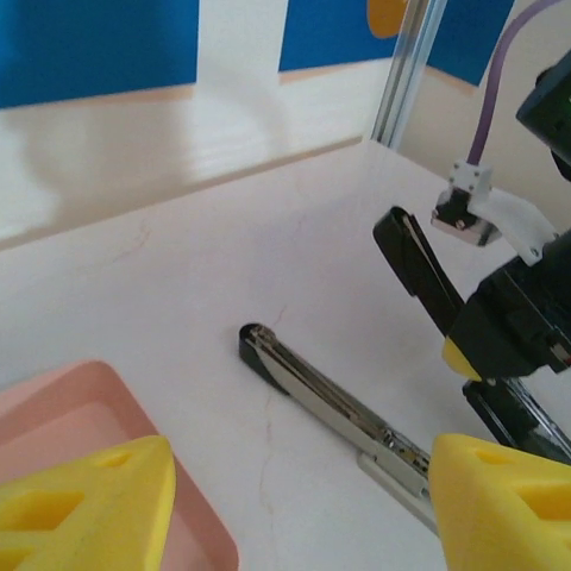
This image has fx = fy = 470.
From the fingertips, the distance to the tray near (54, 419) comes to 11.7 in.
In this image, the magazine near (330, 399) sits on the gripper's right.
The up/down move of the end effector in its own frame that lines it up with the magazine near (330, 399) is 6.3 in down.
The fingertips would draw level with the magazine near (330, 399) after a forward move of 8.4 in.
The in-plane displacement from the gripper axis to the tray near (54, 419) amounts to 6.8 in left and 6.1 in down.
